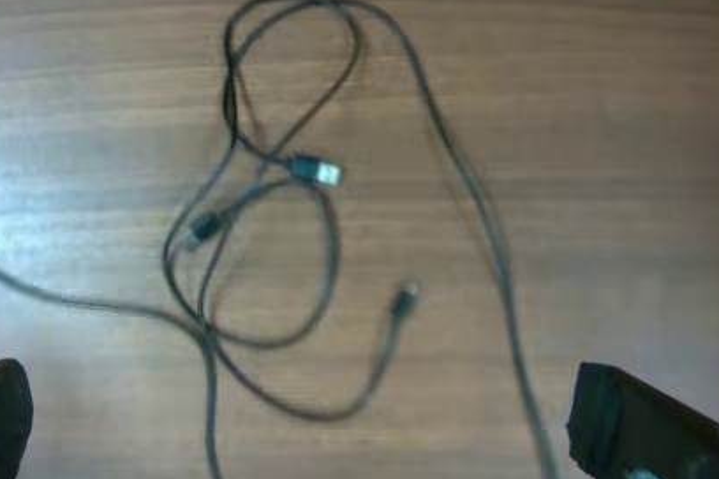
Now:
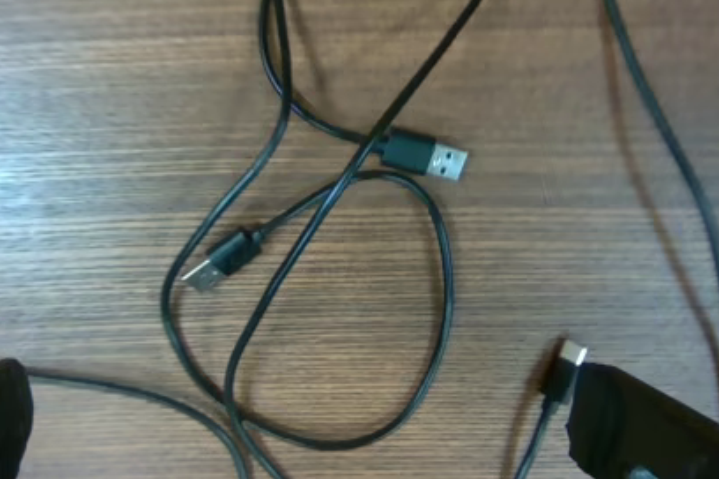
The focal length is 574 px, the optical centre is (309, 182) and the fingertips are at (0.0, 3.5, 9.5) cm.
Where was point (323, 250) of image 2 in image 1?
[259, 227]
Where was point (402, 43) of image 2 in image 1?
[304, 108]
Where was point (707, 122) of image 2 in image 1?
[484, 149]
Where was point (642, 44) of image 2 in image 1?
[442, 104]
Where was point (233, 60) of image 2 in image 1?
[208, 119]
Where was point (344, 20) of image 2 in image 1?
[271, 96]
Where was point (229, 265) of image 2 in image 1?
[204, 234]
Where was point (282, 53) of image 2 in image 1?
[233, 115]
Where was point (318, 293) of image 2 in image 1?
[255, 253]
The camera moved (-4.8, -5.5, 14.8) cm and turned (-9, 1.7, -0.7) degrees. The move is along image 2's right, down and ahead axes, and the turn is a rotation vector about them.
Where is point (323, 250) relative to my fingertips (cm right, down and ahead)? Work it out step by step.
In image 1: (259, 227)
Lens distortion: small
With the camera's turn undone = (259, 227) rotated by (9, -1.7, 0.7) degrees = (242, 136)
Disparity in y = 136 - 250 = -114 px
Pixels from centre = 136 - 182 = -46 px
Depth = (focal length * move down - pixels from centre * move ahead) / disparity = (574 * (-5.5) - (-46) * 14.8) / (-114) = (-3157 - (-680.8)) / (-114) = -2476.2 / (-114) = 21.7 cm
Right of the camera = (x - centre x) * depth / focal length = (323 - 309) * 21.7 / 574 = 0.5 cm
Down from the camera = (y - centre y) * depth / focal length = (250 - 182) * 21.7 / 574 = 2.6 cm
From the fingertips = (right, down, depth) - fingertips = (0.5, 2.6, 21.7) - (0.0, 3.5, 9.5) = (0.5, -0.9, 12.2) cm
Would the fingertips close on that exact spot? no
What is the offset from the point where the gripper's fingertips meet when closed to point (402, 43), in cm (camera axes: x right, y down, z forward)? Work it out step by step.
In image 1: (304, 108)
Lens distortion: small
With the camera's turn undone = (304, 108) rotated by (9, -1.7, 0.7) degrees = (288, 13)
Disparity in x = 288 - 402 = -114 px
Pixels from centre = 288 - 309 = -21 px
Depth = (focal length * move right - pixels from centre * move ahead) / disparity = (574 * (-4.8) - (-21) * 14.8) / (-114) = (-2755.2 - (-310.8)) / (-114) = -2444.4 / (-114) = 21.4 cm
Right of the camera = (x - centre x) * depth / focal length = (402 - 309) * 21.4 / 574 = 3.5 cm
Down from the camera = (y - centre y) * depth / focal length = (43 - 182) * 21.4 / 574 = -5.2 cm
From the fingertips = (right, down, depth) - fingertips = (3.5, -5.2, 21.4) - (0.0, 3.5, 9.5) = (3.5, -8.7, 11.9) cm
Would the fingertips close on that exact spot? no
